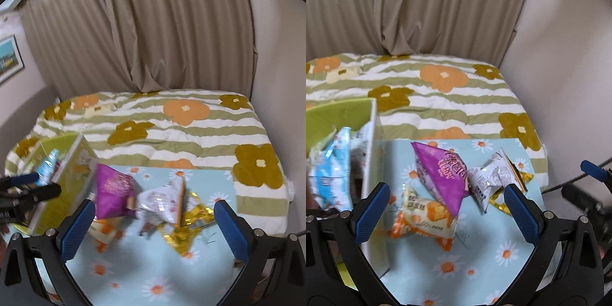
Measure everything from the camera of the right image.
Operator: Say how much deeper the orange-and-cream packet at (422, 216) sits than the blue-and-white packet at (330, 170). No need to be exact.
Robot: 3in.
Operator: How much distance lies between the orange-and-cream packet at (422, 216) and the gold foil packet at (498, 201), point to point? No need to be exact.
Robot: 7in.
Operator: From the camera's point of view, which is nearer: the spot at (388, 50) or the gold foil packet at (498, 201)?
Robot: The gold foil packet at (498, 201).
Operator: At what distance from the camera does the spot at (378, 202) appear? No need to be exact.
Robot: 3in.
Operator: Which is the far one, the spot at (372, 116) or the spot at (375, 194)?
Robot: The spot at (372, 116).
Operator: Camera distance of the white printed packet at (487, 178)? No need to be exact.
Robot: 10in.
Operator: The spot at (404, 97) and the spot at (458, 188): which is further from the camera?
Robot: The spot at (404, 97).
